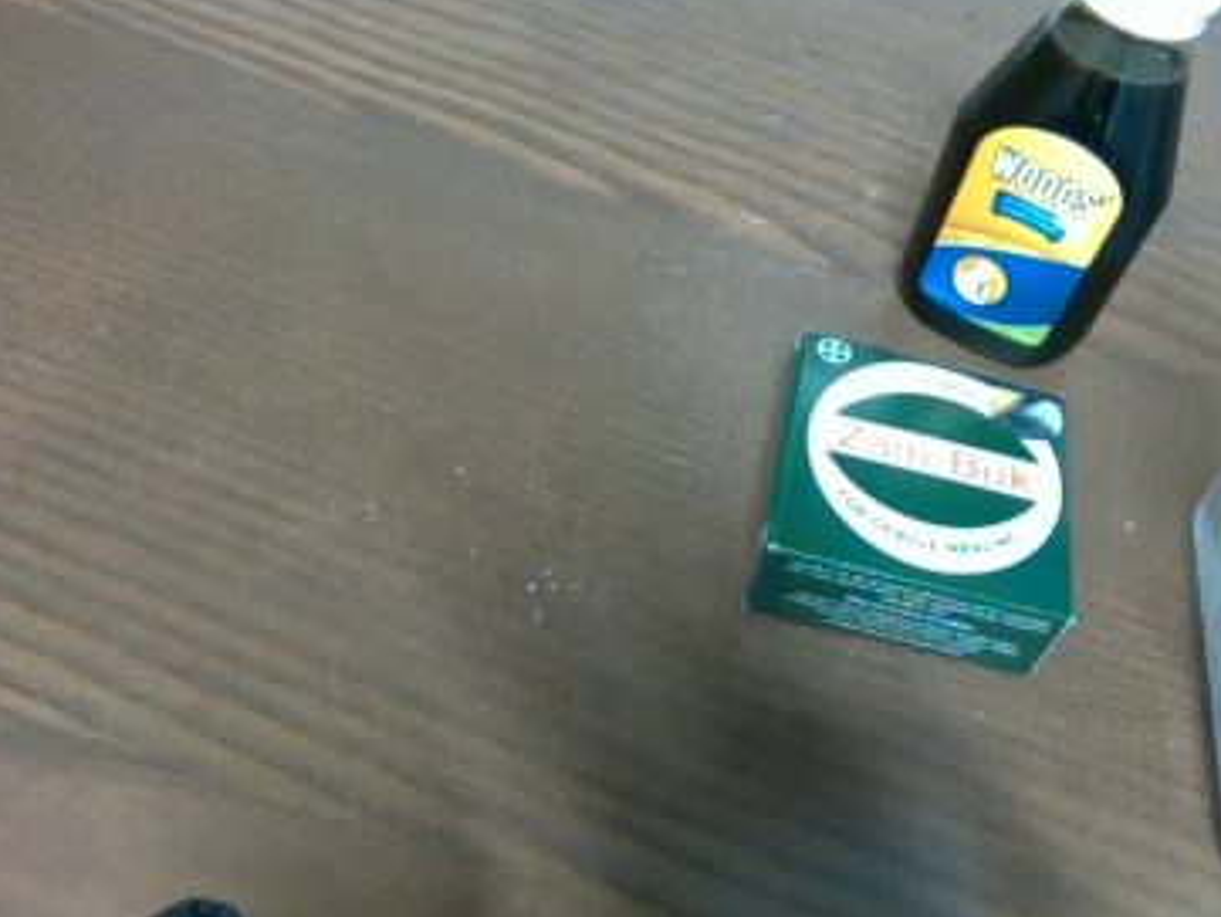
<question>Across, is the green box bigger than 16 cm?</question>
<answer>No.</answer>
<question>Camera distance of the bottle, in cm? Digits only.</question>
<answer>25.0</answer>
<question>the depth at the green box, in cm? Digits only.</question>
<answer>22.7</answer>
